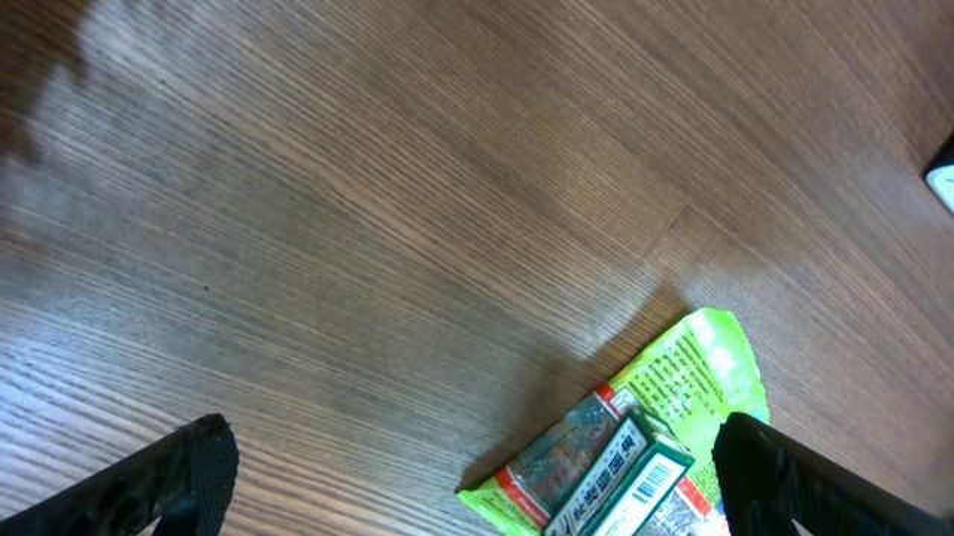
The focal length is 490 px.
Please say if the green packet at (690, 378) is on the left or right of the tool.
Right.

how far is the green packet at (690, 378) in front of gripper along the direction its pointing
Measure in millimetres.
About 145 millimetres.

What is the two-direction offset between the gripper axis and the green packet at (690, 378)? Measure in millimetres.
119 millimetres right / 102 millimetres down.

